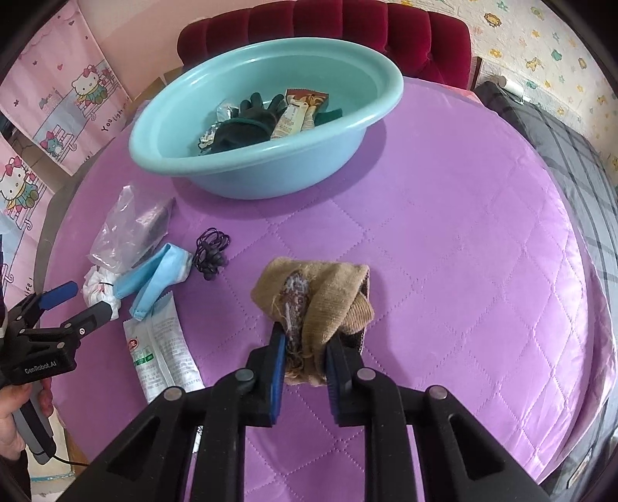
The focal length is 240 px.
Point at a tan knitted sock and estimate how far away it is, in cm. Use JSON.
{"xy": [328, 293], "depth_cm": 11.4}
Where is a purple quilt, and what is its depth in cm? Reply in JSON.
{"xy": [443, 239], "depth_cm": 18.1}
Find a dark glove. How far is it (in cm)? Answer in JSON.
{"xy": [247, 119], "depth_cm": 20.9}
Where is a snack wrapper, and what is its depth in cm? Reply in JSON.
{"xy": [297, 112], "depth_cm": 22.4}
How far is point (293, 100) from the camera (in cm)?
22.7
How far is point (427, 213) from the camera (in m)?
0.192
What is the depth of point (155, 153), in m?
0.161
